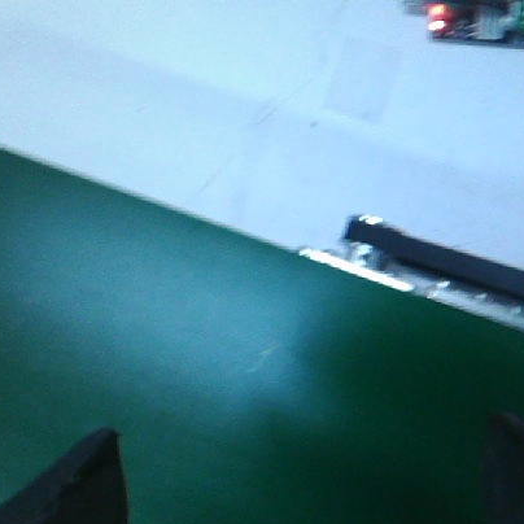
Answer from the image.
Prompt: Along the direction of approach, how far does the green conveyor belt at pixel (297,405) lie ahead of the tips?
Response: 11.0 cm

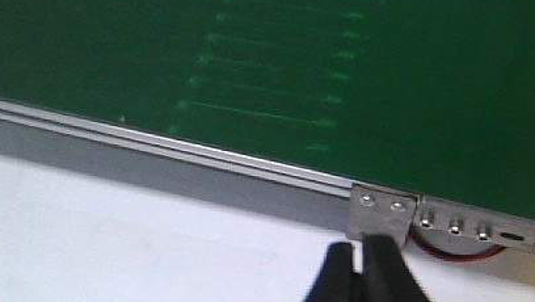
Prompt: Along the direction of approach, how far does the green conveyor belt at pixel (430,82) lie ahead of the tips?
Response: 23.3 cm

